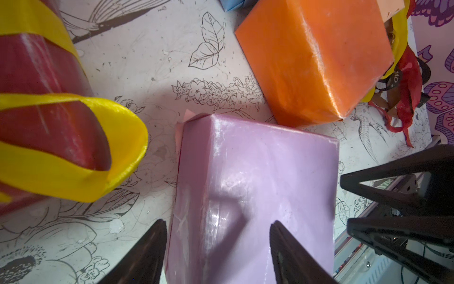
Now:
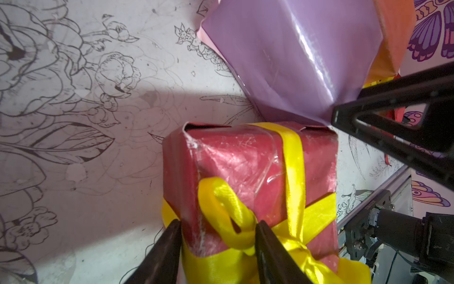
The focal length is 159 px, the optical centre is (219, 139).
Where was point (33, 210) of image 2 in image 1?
[92, 259]
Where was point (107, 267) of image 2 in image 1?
out of view
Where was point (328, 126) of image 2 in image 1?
moved
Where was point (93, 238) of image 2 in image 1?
hidden
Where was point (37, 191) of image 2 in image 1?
[92, 245]
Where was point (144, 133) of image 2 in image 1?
[161, 182]
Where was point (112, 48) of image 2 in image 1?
hidden
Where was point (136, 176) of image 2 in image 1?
[161, 218]
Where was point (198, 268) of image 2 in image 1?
out of view
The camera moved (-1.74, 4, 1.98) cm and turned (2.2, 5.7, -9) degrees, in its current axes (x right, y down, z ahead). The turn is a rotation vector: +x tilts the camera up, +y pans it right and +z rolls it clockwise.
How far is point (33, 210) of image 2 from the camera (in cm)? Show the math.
In image 1: (92, 259)
Lens distortion: small, but non-square pixels can throw off triangulation
Estimated depth ~ 10.0 cm
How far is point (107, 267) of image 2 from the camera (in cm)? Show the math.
In image 1: out of view, so can't triangulate
Estimated depth ~ 11.9 cm
